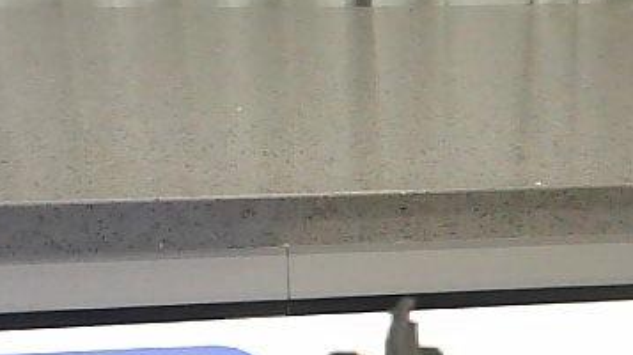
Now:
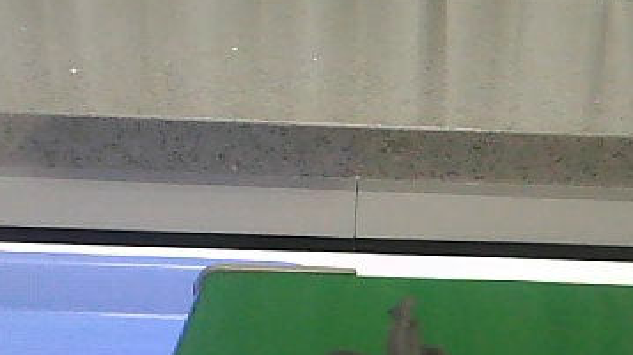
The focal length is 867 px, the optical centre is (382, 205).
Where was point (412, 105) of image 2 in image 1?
[338, 163]
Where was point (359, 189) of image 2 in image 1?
[288, 253]
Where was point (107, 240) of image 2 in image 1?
[36, 323]
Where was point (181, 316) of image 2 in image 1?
out of view
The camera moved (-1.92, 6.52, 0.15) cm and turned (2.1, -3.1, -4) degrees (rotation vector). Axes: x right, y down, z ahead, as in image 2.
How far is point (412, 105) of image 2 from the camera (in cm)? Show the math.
In image 1: (338, 163)
Lens distortion: small
Corrected for the turn = (338, 163) rotated by (-2.1, 3.1, 4) degrees = (387, 193)
Parallax in y = 193 - 105 = 88 px
Pixels from centre = 193 - 205 = -12 px
Depth = (focal length · move down - pixels from centre · move ahead) / parallax = (867 · 6.52 - (-12) · 0.15) / 88 = (5652.84 - (-1.8)) / 88 = 5654.64 / 88 = 64.3 cm
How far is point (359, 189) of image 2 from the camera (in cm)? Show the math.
In image 1: (288, 253)
Lens distortion: small
Corrected for the turn = (288, 253) rotated by (-2.1, 3.1, 4) degrees = (331, 280)
Parallax in y = 280 - 189 = 91 px
Pixels from centre = 280 - 205 = 75 px
Depth = (focal length · move down - pixels from centre · move ahead) / parallax = (867 · 6.52 - 75 · 0.15) / 91 = (5652.84 - 11.25) / 91 = 5641.59 / 91 = 62.0 cm
